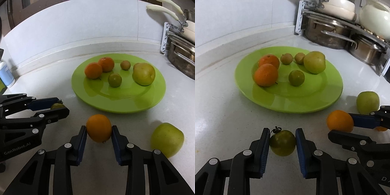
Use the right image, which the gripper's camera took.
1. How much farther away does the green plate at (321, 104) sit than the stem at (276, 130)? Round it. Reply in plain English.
The green plate at (321, 104) is farther by 6 centimeters.
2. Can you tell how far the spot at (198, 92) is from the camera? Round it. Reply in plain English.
Roughly 17 centimeters.
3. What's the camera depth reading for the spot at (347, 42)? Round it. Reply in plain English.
Estimated at 41 centimeters.
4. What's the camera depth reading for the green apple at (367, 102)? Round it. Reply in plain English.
That's 17 centimeters.
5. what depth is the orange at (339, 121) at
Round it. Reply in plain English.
Depth: 13 centimeters.
